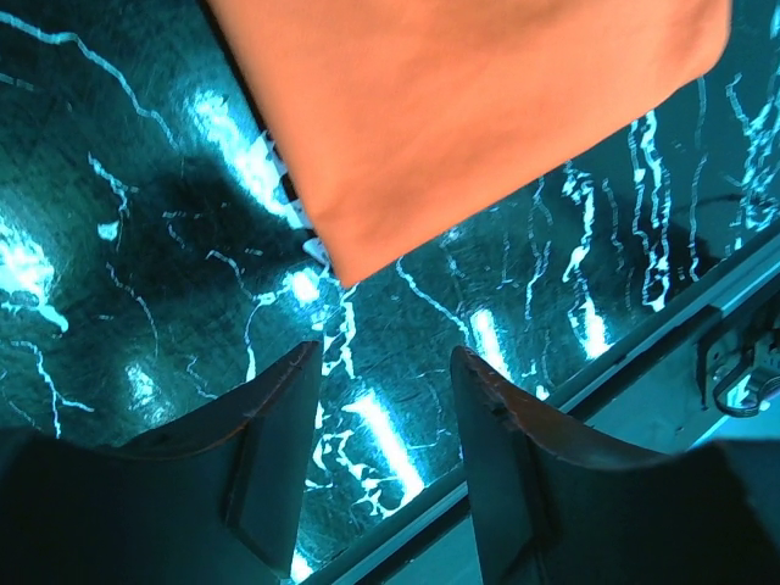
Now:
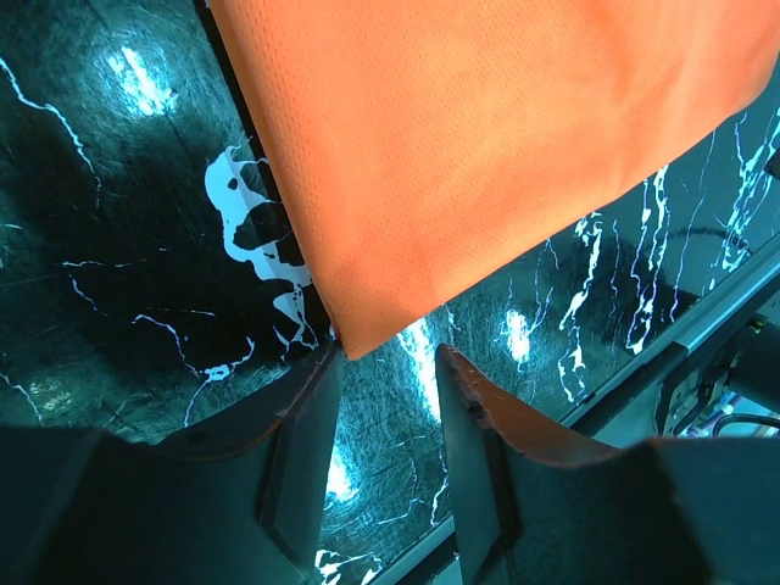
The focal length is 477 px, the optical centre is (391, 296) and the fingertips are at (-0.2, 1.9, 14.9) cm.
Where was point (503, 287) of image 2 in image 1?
[499, 239]
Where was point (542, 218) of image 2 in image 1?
[512, 169]
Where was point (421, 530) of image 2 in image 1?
[452, 461]
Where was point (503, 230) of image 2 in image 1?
[471, 182]
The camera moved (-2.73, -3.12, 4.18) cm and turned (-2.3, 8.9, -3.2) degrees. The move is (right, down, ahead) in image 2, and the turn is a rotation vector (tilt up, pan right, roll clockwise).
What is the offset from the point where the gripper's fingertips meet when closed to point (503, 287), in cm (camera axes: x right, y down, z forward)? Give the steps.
Match in image 1: (499, 239)
Lens distortion: small
Corrected for the turn = (499, 239) rotated by (2.3, -8.9, 3.2) degrees = (427, 225)
Parallax in x = 427 - 503 = -76 px
Pixels from centre = 427 - 391 = 36 px
Depth = (focal length * move right - pixels from centre * move ahead) / parallax = (477 * (-2.73) - 36 * 4.18) / (-76) = (-1302.21 - 150.48) / (-76) = -1452.69 / (-76) = 19.1 cm
Right of the camera = (x - centre x) * depth / focal length = (503 - 391) * 19.1 / 477 = 4.5 cm
Down from the camera = (y - centre y) * depth / focal length = (287 - 296) * 19.1 / 477 = -0.4 cm
From the fingertips = (right, down, depth) - fingertips = (4.5, -0.4, 19.1) - (-0.2, 1.9, 14.9) = (4.7, -2.3, 4.2) cm
Between the fingers? no
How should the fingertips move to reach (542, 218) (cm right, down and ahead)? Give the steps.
Match in image 1: (512, 169)
Lens distortion: small
Corrected for the turn = (512, 169) rotated by (2.3, -8.9, 3.2) degrees = (444, 157)
Parallax in x = 444 - 542 = -98 px
Pixels from centre = 444 - 391 = 53 px
Depth = (focal length * move right - pixels from centre * move ahead) / parallax = (477 * (-2.73) - 53 * 4.18) / (-98) = (-1302.21 - 221.54) / (-98) = -1523.75 / (-98) = 15.5 cm
Right of the camera = (x - centre x) * depth / focal length = (542 - 391) * 15.5 / 477 = 4.9 cm
Down from the camera = (y - centre y) * depth / focal length = (218 - 296) * 15.5 / 477 = -2.5 cm
From the fingertips = (right, down, depth) - fingertips = (4.9, -2.5, 15.5) - (-0.2, 1.9, 14.9) = (5.1, -4.4, 0.6) cm
Between the fingers? no
